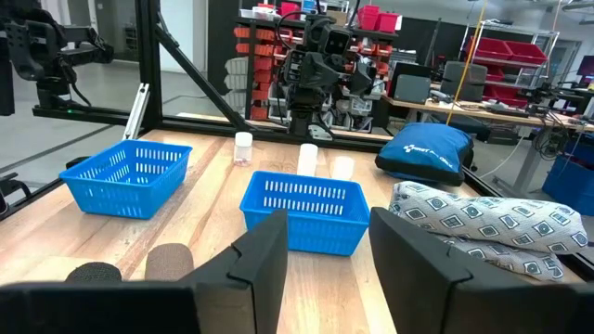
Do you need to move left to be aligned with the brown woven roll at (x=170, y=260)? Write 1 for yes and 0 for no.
1
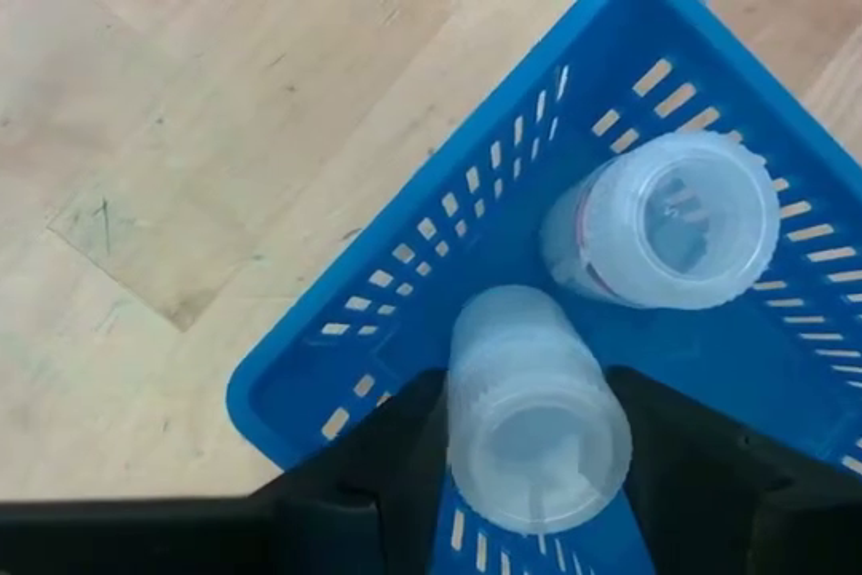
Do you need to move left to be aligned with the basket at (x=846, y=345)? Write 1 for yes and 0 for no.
0
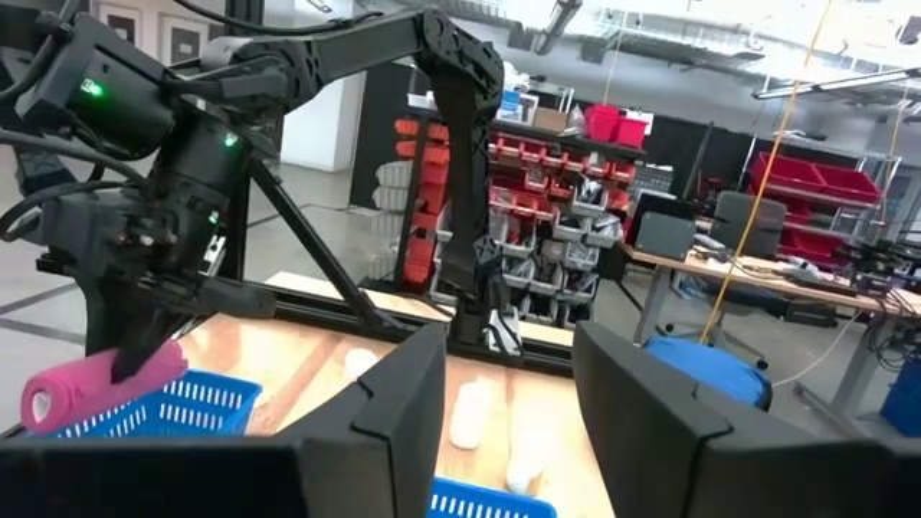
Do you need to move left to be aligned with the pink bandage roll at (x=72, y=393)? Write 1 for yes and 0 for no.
1
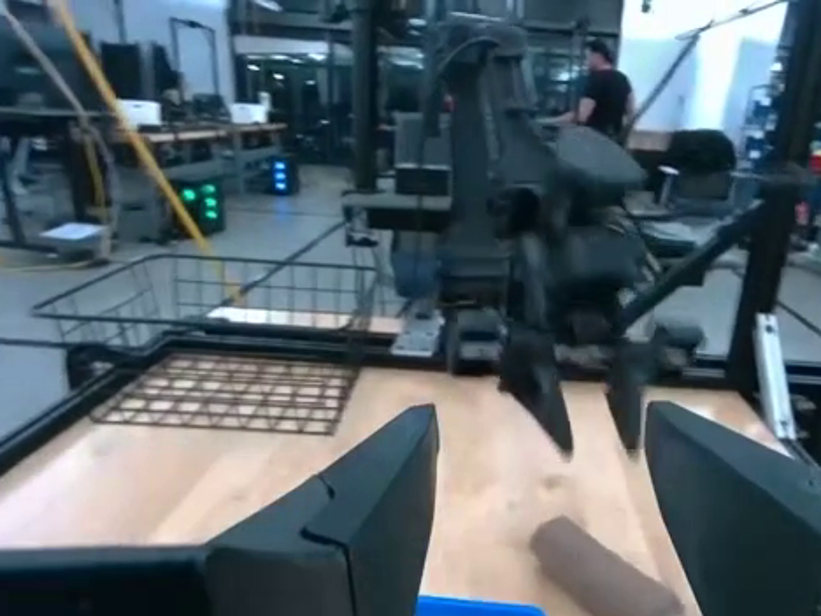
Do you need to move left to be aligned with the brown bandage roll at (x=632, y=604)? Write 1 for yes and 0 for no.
0
